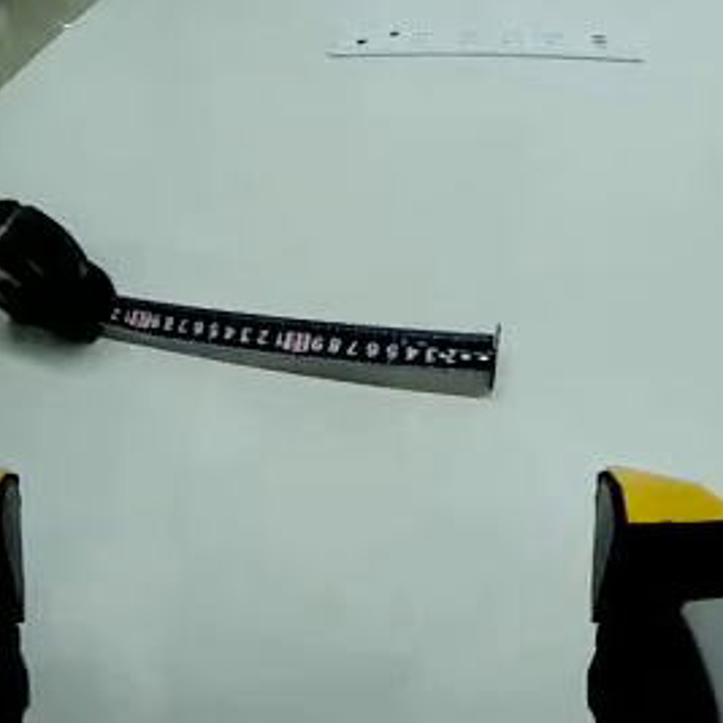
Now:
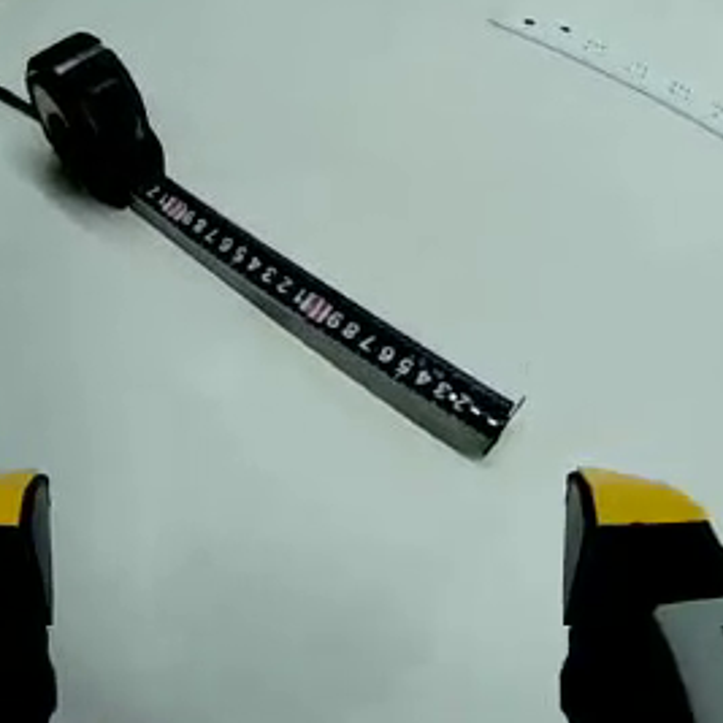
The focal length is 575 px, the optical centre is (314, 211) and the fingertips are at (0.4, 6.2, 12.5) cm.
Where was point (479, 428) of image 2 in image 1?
[477, 368]
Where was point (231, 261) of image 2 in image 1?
[208, 338]
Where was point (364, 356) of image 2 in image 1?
[354, 359]
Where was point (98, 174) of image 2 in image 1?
[62, 320]
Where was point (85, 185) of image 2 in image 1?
[53, 333]
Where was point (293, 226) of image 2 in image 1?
[246, 289]
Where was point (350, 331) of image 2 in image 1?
[334, 346]
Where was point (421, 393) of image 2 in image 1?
[415, 366]
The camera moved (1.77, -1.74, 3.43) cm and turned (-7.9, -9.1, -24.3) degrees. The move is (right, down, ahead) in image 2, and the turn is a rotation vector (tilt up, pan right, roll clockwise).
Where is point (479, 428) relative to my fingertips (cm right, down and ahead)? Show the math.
Same point in image 1: (477, 368)
Lens distortion: too large to triangulate
Estimated depth ≈ 22.1 cm
Right of the camera ≈ 6.9 cm
Down from the camera ≈ 9.1 cm
Offset = (right, down, depth) − fingertips = (6.9, 9.1, 22.1) − (0.4, 6.2, 12.5) = (6.5, 2.9, 9.6) cm
Would the fingertips close on that exact spot? no
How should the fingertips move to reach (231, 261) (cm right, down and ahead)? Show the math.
Same point in image 1: (208, 338)
Lens distortion: too large to triangulate
Estimated depth ≈ 28.7 cm
Right of the camera = (x − centre x) × depth ÷ focal length = (231 − 314) × 28.7 ÷ 575 = -4.1 cm
Down from the camera = (y − centre y) × depth ÷ focal length = (261 − 211) × 28.7 ÷ 575 = 2.5 cm
Offset = (right, down, depth) − fingertips = (-4.1, 2.5, 28.7) − (0.4, 6.2, 12.5) = (-4.5, -3.7, 16.2) cm
Would the fingertips close on that exact spot? no
